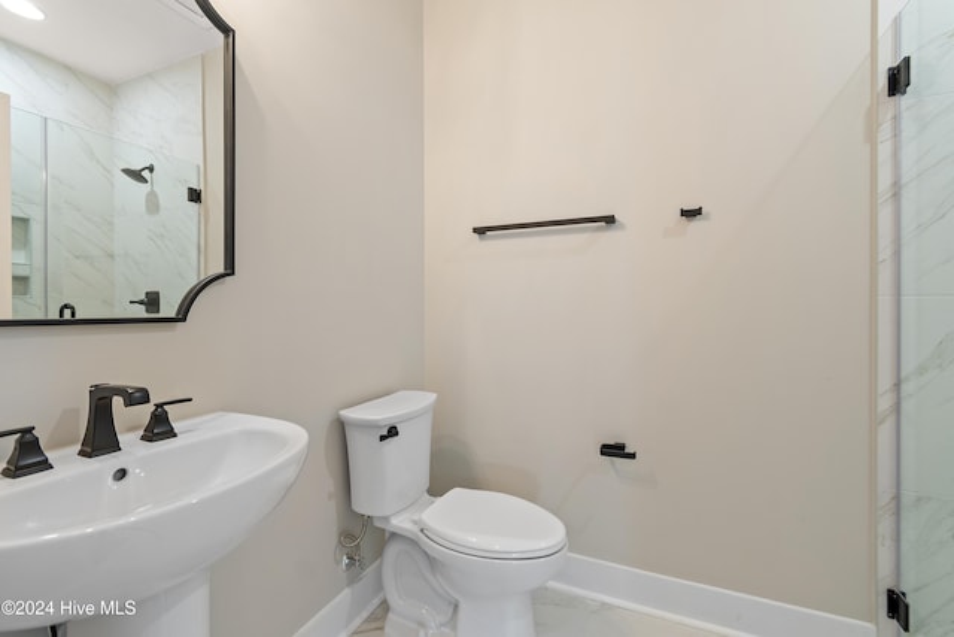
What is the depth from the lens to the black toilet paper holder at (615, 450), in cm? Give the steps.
Opposite edges: (599, 448), (636, 452)
Real size parallel to the image plane ≈ 13.6 cm
Size in the image = √((636 - 599)² + (452 - 448)²) = 37 px
Focal length ≈ 430 px
Depth = focal length × real size / size in the image = 430 × 13.6 / 37 = 158.1 cm
